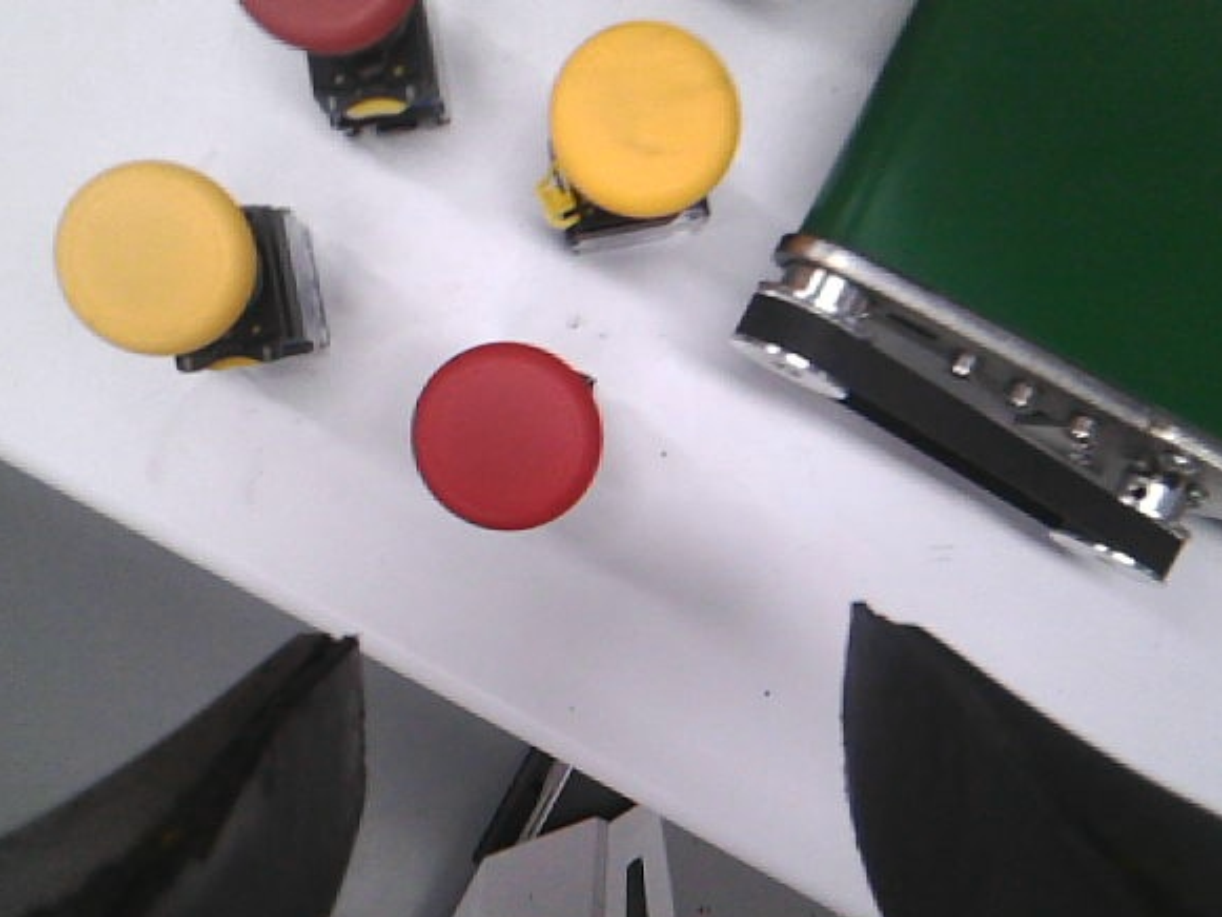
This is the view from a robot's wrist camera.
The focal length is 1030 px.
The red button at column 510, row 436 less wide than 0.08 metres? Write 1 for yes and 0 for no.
1
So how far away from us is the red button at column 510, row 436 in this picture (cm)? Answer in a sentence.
The camera is separated from the red button at column 510, row 436 by 20.6 centimetres.
